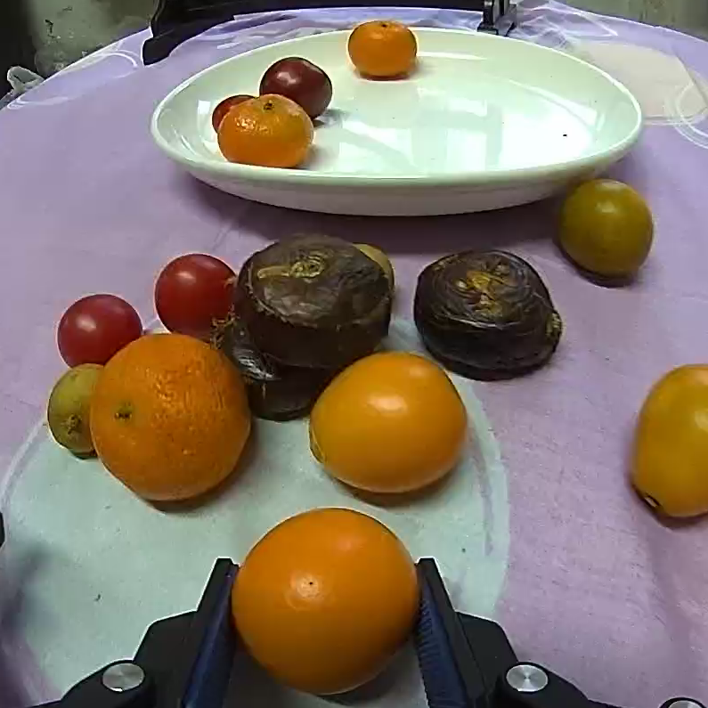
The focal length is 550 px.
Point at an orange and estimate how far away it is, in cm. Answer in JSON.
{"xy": [326, 590], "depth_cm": 9.7}
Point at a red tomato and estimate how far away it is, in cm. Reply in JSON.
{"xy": [99, 325], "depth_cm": 16.5}
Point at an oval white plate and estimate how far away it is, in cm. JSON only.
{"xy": [490, 124], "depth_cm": 25.4}
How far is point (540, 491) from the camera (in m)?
0.14
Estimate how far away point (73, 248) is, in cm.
23.7
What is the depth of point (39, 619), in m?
0.13
